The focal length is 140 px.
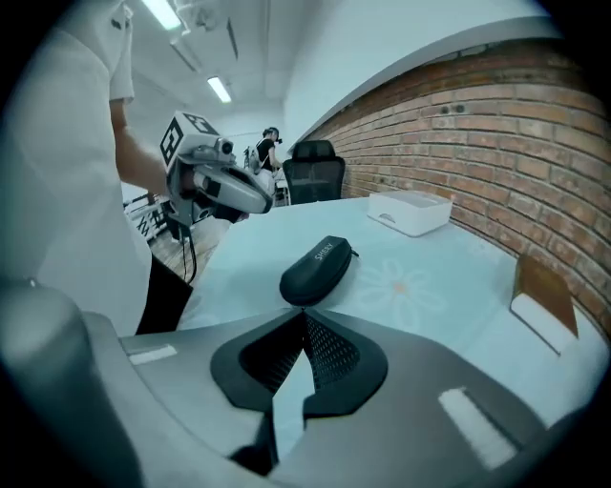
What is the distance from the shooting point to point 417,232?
0.335 metres

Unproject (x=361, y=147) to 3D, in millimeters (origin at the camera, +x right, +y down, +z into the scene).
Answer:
(419, -704, 960)

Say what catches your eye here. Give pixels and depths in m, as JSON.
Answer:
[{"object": "case", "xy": [318, 271], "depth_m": 0.192}, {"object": "office chair", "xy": [313, 170], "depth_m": 1.144}]

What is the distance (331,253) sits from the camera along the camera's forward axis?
22.0 centimetres

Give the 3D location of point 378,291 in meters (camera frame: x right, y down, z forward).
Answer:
(0.116, 0.085, 0.212)

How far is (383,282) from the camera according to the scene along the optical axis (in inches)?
8.92

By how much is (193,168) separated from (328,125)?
5.886 feet

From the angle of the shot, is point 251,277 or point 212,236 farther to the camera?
point 212,236

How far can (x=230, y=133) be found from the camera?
3685 mm

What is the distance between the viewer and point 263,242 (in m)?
0.387

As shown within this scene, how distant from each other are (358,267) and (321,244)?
0.290 ft

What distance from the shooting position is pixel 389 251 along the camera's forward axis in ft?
1.001

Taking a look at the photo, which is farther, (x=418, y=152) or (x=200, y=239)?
(x=200, y=239)

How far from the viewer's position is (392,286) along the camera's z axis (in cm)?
21.6

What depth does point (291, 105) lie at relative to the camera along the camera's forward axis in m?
2.480

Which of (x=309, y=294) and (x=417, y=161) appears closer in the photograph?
(x=309, y=294)

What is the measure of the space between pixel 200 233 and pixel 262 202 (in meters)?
3.239

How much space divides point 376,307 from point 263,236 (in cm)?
34.6
